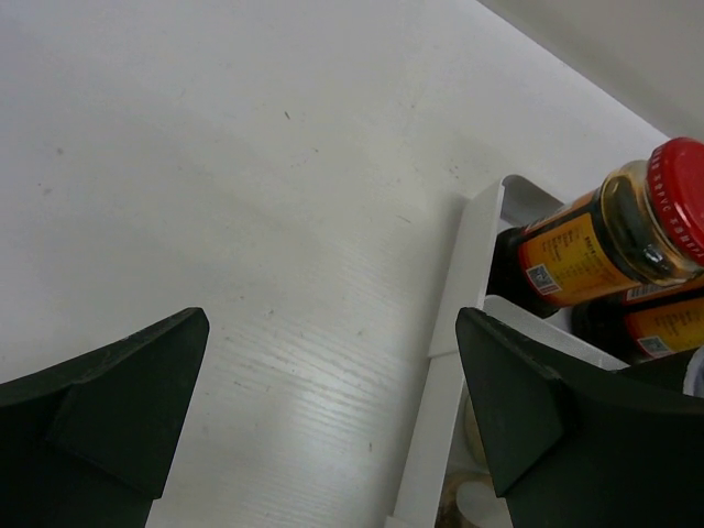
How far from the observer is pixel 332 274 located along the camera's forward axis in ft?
0.859

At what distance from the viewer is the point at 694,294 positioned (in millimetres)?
246

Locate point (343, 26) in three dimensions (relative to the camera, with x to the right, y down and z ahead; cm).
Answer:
(0.0, -19.0, 33.2)

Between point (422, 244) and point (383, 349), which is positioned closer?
point (383, 349)

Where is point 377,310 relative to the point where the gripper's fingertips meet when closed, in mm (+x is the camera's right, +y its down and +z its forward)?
(26, 8, 116)

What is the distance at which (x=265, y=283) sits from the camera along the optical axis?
244mm

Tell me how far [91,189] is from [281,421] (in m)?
0.158

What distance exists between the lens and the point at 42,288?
202 millimetres

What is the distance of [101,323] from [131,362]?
0.128 metres

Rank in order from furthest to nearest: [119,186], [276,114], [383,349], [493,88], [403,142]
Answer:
[493,88] > [403,142] > [276,114] > [383,349] > [119,186]

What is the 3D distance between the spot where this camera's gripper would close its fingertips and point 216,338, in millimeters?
99

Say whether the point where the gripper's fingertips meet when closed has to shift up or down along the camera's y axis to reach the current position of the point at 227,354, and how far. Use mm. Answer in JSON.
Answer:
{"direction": "down", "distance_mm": 28}

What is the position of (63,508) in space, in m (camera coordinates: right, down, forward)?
(-0.051, 0.043, 0.077)

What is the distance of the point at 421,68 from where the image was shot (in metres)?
0.352

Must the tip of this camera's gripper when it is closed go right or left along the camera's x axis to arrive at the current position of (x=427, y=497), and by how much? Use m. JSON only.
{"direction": "right", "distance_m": 0.045}

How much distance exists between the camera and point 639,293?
0.278 m

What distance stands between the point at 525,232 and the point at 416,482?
16.0 centimetres

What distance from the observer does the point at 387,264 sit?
0.279 metres

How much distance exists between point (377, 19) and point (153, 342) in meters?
0.339

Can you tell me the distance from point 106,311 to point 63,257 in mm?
34

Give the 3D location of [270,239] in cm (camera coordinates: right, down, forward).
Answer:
(-4.4, -1.8, 25.3)

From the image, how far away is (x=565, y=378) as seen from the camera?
83mm

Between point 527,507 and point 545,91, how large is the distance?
16.34 inches

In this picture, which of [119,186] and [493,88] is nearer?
[119,186]

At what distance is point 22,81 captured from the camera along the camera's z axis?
228mm

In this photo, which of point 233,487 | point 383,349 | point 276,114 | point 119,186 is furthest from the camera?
point 276,114
